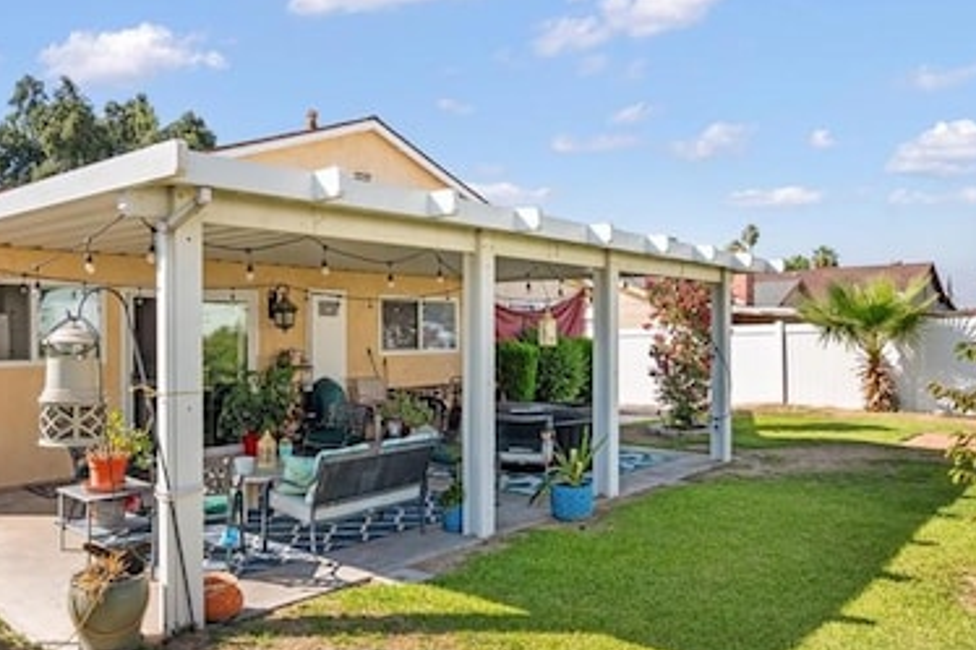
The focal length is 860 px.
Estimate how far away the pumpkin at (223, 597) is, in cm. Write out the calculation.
Edges: (223, 571), (223, 623)
Real size ≈ 33.5 cm
Size in the image = 623 - 571 = 52 px
Distance from the camera = focal length * real size / size in the image = 860 * 33.5 / 52 = 554.0 cm
